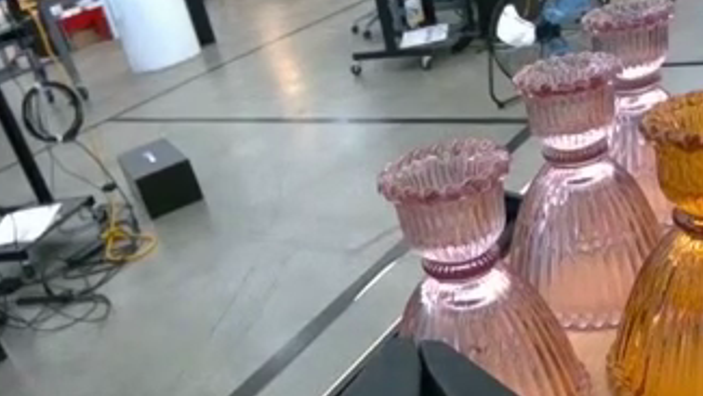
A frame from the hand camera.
1. distance from camera to the shelf stand pink holders located at column 479, row 284?
1) 12.7 in
2) 8.3 in
2
2. How do pixel column 230, row 107 and pixel column 297, row 154 compare, which is closer to the camera?
1) pixel column 230, row 107
2) pixel column 297, row 154
2
3. How far from the camera would you say pixel column 288, row 327 is?
1) 23.2 in
2) 43.6 in
3) 82.0 in
3
